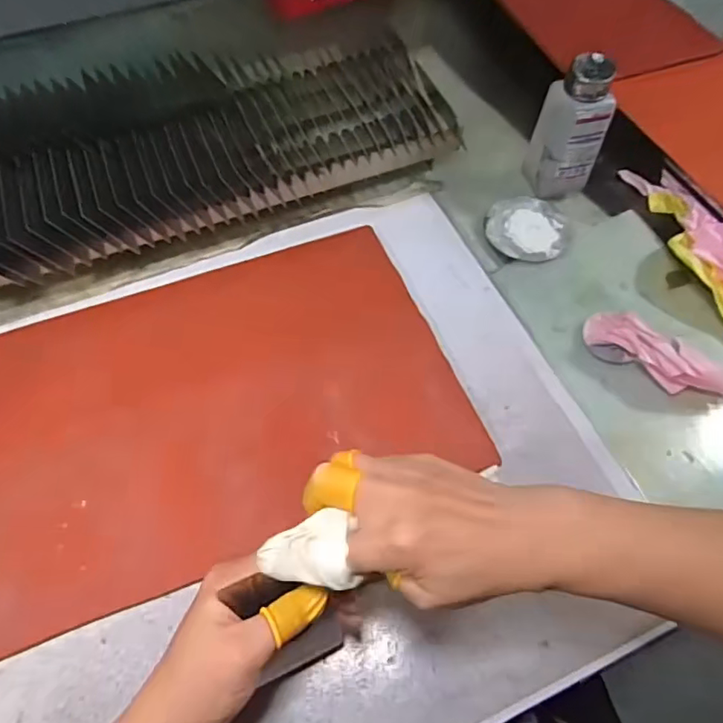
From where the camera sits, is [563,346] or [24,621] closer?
[24,621]

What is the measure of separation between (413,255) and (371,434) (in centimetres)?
18.9

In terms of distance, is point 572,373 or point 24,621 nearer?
point 24,621

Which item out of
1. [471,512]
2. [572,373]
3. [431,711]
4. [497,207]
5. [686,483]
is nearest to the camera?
[471,512]

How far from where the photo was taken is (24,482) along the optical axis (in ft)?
1.349

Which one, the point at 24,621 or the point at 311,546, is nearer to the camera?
the point at 311,546

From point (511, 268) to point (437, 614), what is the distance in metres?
0.323

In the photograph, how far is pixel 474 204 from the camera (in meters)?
0.583

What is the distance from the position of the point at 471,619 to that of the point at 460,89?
0.595m

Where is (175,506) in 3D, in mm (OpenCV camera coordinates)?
(-132, 103, 389)

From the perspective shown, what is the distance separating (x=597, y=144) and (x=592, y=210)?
3.13 inches

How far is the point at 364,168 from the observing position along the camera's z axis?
549 millimetres

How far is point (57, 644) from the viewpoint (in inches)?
14.16

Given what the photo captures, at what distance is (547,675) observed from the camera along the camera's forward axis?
35.3 cm

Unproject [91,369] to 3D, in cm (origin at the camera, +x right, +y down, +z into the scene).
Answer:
(-23.0, 0.7, 46.6)

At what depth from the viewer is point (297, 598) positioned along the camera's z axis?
0.284 metres

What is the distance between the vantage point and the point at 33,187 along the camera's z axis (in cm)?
46.9

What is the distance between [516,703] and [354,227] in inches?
16.43

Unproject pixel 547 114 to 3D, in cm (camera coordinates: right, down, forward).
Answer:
(17.7, -23.5, 52.2)

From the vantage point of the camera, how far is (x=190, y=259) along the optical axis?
53.4 centimetres

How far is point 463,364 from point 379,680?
24.9 cm

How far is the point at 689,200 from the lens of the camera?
1.821ft

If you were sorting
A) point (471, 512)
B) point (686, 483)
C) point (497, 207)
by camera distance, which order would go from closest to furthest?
point (471, 512)
point (686, 483)
point (497, 207)
